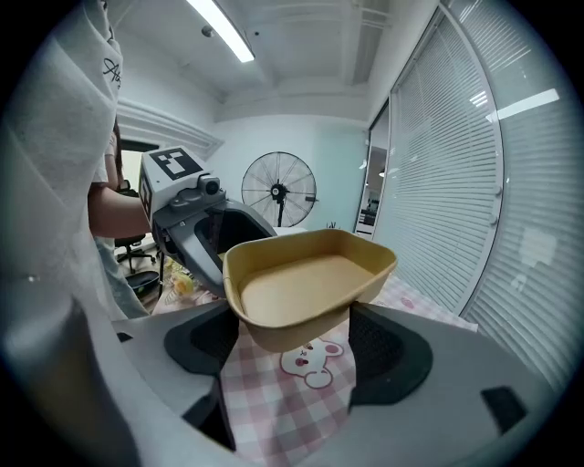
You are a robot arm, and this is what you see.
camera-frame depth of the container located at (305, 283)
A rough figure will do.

12 centimetres

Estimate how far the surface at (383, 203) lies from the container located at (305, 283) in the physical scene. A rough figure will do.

139 centimetres

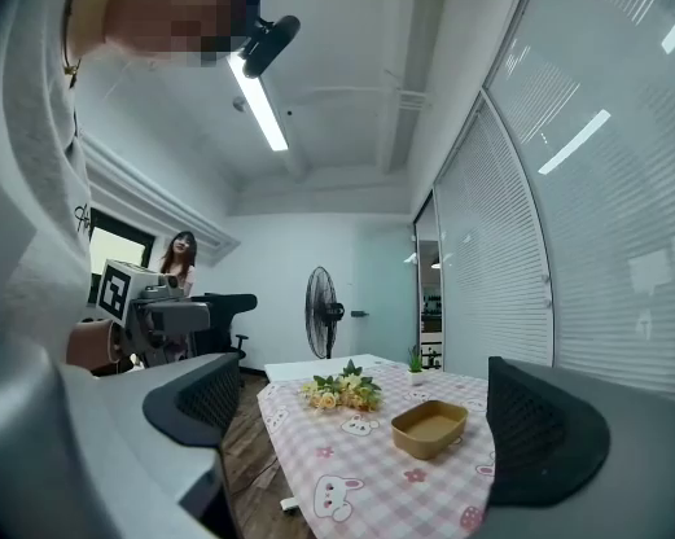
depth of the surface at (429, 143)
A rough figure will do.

182 centimetres

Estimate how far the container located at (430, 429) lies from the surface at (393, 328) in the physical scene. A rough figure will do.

222 centimetres

